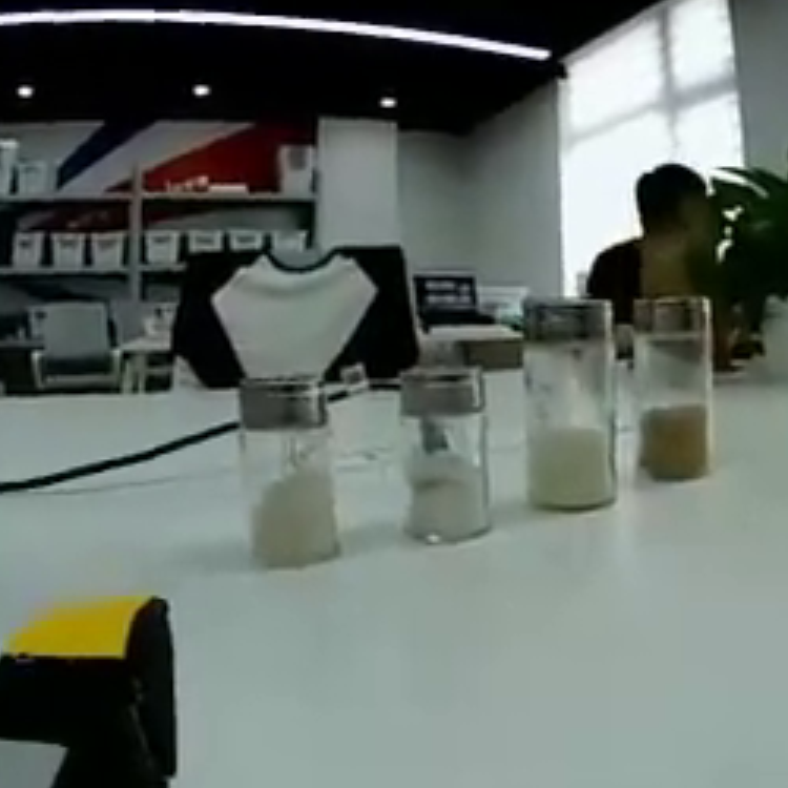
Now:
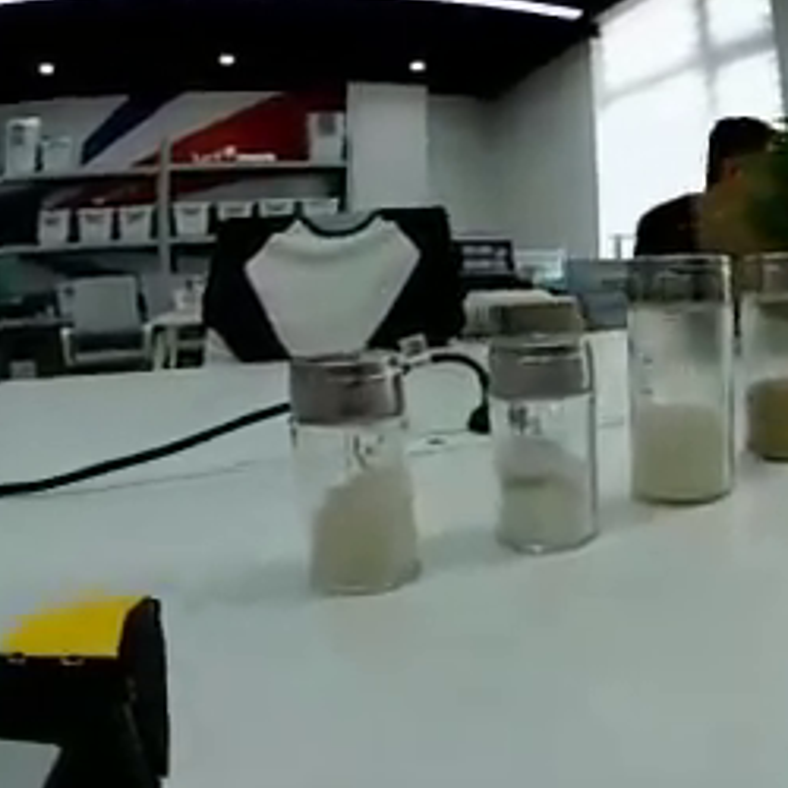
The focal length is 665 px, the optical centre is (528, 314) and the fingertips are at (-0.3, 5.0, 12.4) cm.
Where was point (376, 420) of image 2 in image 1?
[305, 429]
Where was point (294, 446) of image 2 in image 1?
[241, 452]
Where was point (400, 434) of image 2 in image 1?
[327, 443]
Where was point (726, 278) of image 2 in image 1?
[609, 320]
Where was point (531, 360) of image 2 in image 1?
[433, 386]
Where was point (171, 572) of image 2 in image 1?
[142, 552]
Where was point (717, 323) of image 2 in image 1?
[601, 358]
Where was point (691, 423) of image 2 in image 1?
[581, 443]
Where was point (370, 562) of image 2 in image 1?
[297, 545]
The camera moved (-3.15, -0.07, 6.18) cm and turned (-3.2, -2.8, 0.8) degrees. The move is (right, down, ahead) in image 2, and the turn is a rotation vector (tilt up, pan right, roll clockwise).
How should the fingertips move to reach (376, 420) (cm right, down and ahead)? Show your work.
Same point in image 1: (305, 429)
Lens distortion: too large to triangulate
Depth: about 22.6 cm
Right of the camera: about -5.3 cm
Down from the camera: about 3.7 cm
From the fingertips = (right, down, depth) - fingertips = (-5.3, 3.7, 22.6) - (-0.3, 5.0, 12.4) = (-5.0, -1.3, 10.2) cm
Between the fingers? no
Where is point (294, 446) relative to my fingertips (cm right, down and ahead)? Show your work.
Same point in image 1: (241, 452)
Lens distortion: too large to triangulate
Depth: about 22.9 cm
Right of the camera: about -8.6 cm
Down from the camera: about 4.8 cm
From the fingertips = (right, down, depth) - fingertips = (-8.6, 4.8, 22.9) - (-0.3, 5.0, 12.4) = (-8.3, -0.2, 10.5) cm
Between the fingers? no
